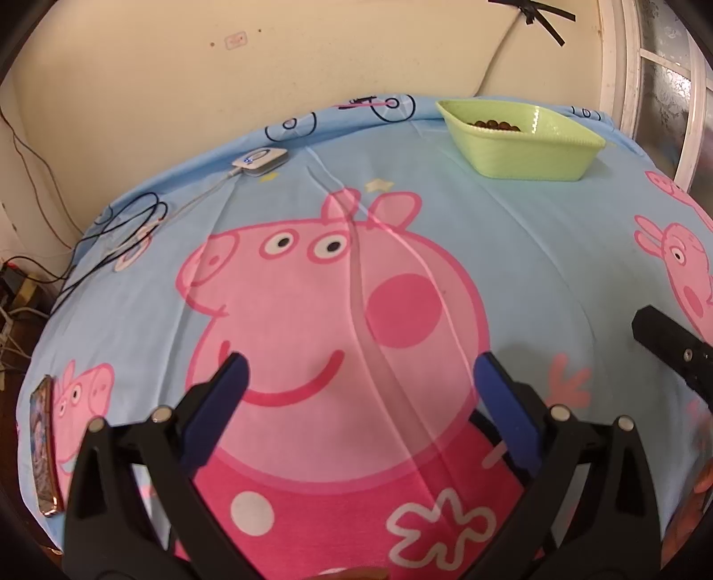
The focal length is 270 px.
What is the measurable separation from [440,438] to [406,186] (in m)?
0.201

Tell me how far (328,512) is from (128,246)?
397 mm

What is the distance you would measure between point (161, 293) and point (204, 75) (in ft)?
1.131

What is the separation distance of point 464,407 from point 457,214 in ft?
0.462

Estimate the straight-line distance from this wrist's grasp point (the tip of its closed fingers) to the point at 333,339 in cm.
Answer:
1.7

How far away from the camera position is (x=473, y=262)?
0.521 feet

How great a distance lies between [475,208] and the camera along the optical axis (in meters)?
0.195

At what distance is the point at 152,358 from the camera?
148mm

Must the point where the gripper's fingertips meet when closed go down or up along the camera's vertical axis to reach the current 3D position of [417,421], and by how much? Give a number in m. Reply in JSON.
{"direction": "down", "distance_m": 0.024}

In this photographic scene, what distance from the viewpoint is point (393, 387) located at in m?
0.117

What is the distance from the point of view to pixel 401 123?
35.3 cm

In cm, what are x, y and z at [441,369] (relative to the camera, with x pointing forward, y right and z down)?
(11.9, 3.8, 3.9)

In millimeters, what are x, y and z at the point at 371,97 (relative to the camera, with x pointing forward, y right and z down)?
(342, 18, -277)

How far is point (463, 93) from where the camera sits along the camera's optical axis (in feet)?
1.187

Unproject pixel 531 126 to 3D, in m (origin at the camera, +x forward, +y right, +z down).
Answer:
(0.279, 0.239, -0.219)

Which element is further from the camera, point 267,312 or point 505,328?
point 267,312

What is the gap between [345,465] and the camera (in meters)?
0.097

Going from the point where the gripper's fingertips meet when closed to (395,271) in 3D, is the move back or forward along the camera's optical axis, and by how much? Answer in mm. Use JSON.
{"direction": "forward", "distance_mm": 34}

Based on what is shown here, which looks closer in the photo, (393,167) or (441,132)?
(393,167)

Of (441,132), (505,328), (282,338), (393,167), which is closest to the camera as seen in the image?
(505,328)

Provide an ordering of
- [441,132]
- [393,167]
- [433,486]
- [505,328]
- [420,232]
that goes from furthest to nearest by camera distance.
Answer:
[441,132] → [393,167] → [420,232] → [505,328] → [433,486]

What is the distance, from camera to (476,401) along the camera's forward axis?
0.105 meters

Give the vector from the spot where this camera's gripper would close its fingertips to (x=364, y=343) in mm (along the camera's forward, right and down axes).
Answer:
(5, 3, -5)

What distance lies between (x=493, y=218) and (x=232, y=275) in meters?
0.199

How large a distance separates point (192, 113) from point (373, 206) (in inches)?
14.41

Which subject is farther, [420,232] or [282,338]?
[420,232]

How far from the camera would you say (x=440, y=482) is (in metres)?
0.085
